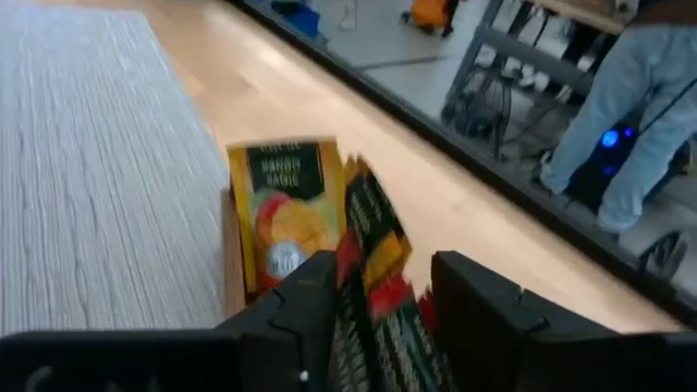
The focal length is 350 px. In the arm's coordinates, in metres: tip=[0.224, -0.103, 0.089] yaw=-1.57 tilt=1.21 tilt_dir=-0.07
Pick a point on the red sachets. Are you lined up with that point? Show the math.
Red sachets: at (380, 294)
Going straight down, the gripper lands at: (365, 301)
Error right in the picture: about 0.006 m
Error up in the picture: about 0.004 m
Picture right, in the arm's axes = (cos(yaw), sin(yaw)) = (cos(-1.57), sin(-1.57)) = (0.001, -1.000)
Picture up, in the arm's axes = (-sin(yaw), cos(yaw)) = (1.000, 0.001)
Move = error right * picture right + error up * picture up = 0.006 * (0.001, -1.000) + 0.004 * (1.000, 0.001) = (0.004, -0.006) m
New position = tip + move = (0.224, -0.103) + (0.004, -0.006) = (0.228, -0.109) m
Distance to move = sqrt(0.004^2 + (-0.006)^2) = 0.007 m
Lined up (within 0.02 m)? 0.007 < 0.02, so yes
